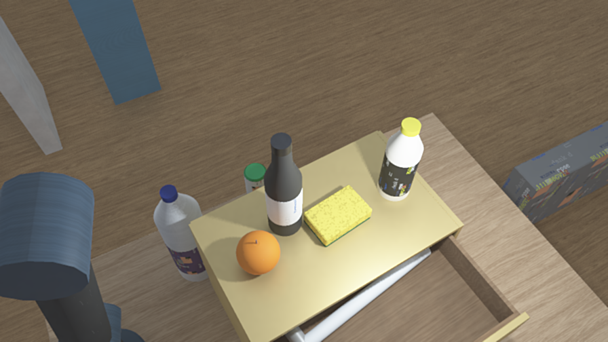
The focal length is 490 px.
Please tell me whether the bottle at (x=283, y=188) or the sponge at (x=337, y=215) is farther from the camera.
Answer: the sponge
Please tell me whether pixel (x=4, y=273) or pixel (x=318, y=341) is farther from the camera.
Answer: pixel (x=318, y=341)
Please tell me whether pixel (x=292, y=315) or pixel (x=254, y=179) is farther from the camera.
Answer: pixel (x=254, y=179)
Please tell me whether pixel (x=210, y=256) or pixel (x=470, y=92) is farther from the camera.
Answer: pixel (x=470, y=92)
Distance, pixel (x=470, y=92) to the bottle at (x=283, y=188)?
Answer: 183 cm
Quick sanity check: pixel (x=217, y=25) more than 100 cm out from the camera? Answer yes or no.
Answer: yes
